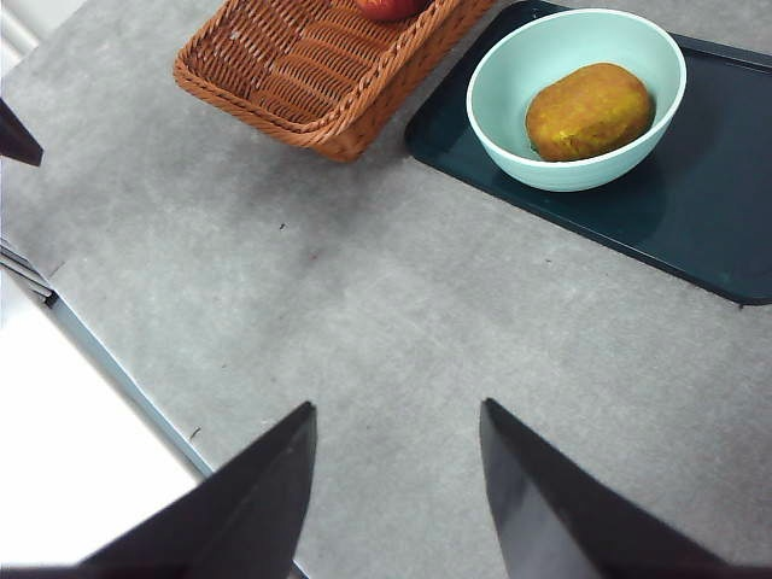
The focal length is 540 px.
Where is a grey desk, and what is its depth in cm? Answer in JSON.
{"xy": [398, 302], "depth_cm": 34.8}
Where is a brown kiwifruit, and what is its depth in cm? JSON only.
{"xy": [589, 111], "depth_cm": 31.5}
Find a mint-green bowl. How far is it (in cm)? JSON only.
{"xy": [519, 54], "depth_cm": 35.2}
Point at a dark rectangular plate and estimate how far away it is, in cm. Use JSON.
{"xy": [676, 217], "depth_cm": 31.8}
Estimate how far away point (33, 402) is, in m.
0.40
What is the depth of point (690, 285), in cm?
30.1
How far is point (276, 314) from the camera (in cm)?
37.3
